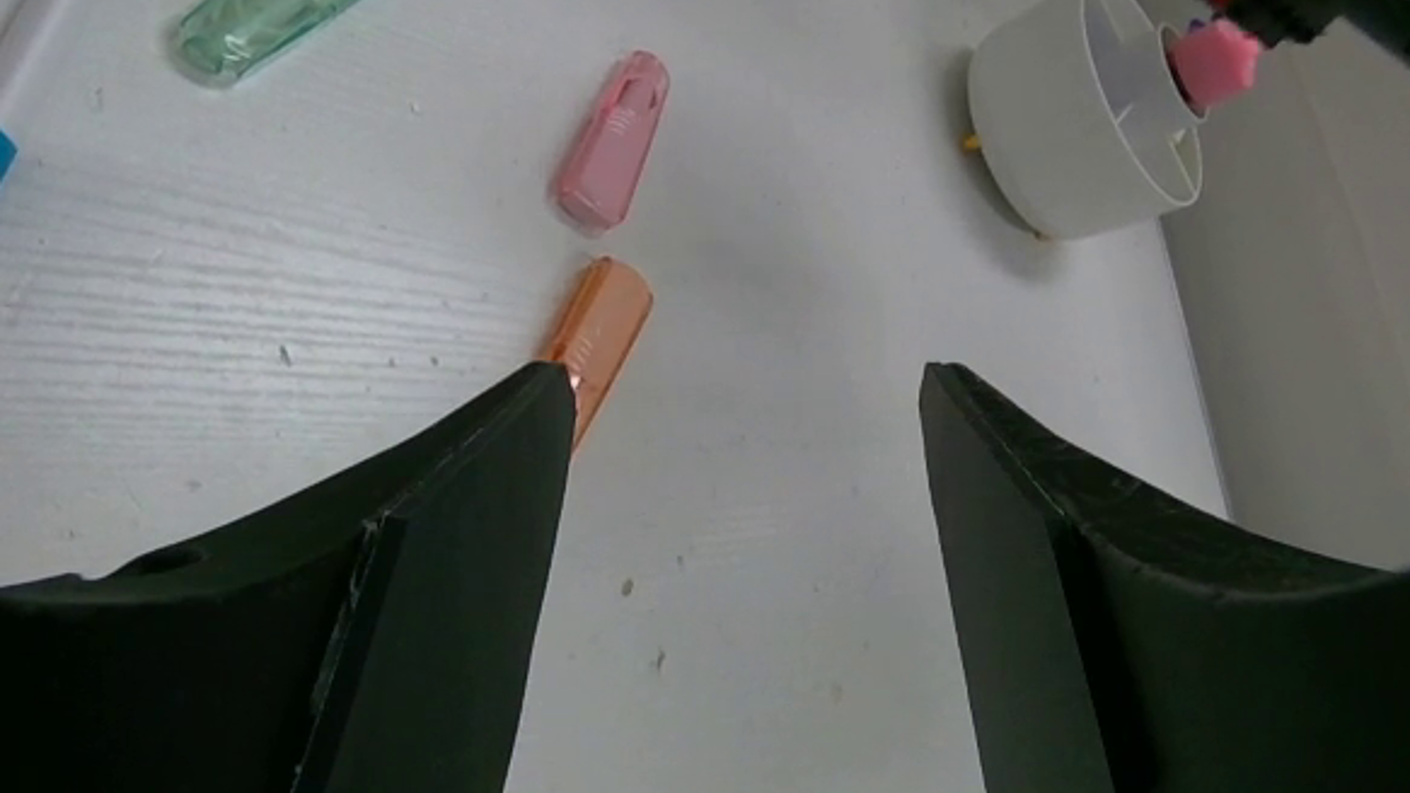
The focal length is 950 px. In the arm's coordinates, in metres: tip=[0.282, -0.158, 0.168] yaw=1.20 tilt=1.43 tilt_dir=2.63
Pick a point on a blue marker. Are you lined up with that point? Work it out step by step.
Blue marker: pixel (51, 15)
Going straight down, the gripper lands at: (336, 535)
Error right in the picture ~ -0.099 m
Error up in the picture ~ 0.113 m
Picture right, in the arm's axes = (cos(yaw), sin(yaw)) = (cos(1.20), sin(1.20)) = (0.362, 0.932)
Picture up, in the arm's axes = (-sin(yaw), cos(yaw)) = (-0.932, 0.362)
Move = error right * picture right + error up * picture up = -0.099 * (0.362, 0.932) + 0.113 * (-0.932, 0.362) = (-0.141, -0.051) m
Goal = tip + move = (0.282, -0.158) + (-0.141, -0.051) = (0.141, -0.209) m
Distance to move = sqrt((-0.141)**2 + (-0.051)**2) = 0.150 m
Lined up (within 0.02 m)? 0.150 >= 0.02, so no
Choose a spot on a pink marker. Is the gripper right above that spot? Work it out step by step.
Pink marker: pixel (605, 165)
Going straight down, the gripper lands at: (336, 535)
Error right in the picture ~ 0.064 m
Error up in the picture ~ 0.142 m
Picture right, in the arm's axes = (cos(yaw), sin(yaw)) = (cos(1.20), sin(1.20)) = (0.362, 0.932)
Picture up, in the arm's axes = (-sin(yaw), cos(yaw)) = (-0.932, 0.362)
Move = error right * picture right + error up * picture up = 0.064 * (0.362, 0.932) + 0.142 * (-0.932, 0.362) = (-0.109, 0.111) m
Goal = tip + move = (0.282, -0.158) + (-0.109, 0.111) = (0.173, -0.047) m
Distance to move = sqrt((-0.109)**2 + 0.111**2) = 0.156 m
Lined up (within 0.02 m)? 0.156 >= 0.02, so no
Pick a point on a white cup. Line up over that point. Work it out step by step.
White cup: pixel (1050, 71)
Going straight down, the gripper lands at: (336, 535)
Error right in the picture ~ 0.303 m
Error up in the picture ~ 0.287 m
Picture right, in the arm's axes = (cos(yaw), sin(yaw)) = (cos(1.20), sin(1.20)) = (0.362, 0.932)
Picture up, in the arm's axes = (-sin(yaw), cos(yaw)) = (-0.932, 0.362)
Move = error right * picture right + error up * picture up = 0.303 * (0.362, 0.932) + 0.287 * (-0.932, 0.362) = (-0.158, 0.386) m
Goal = tip + move = (0.282, -0.158) + (-0.158, 0.386) = (0.124, 0.228) m
Distance to move = sqrt((-0.158)**2 + 0.386**2) = 0.417 m
Lined up before the move (within 0.02 m)? 0.417 >= 0.02, so no
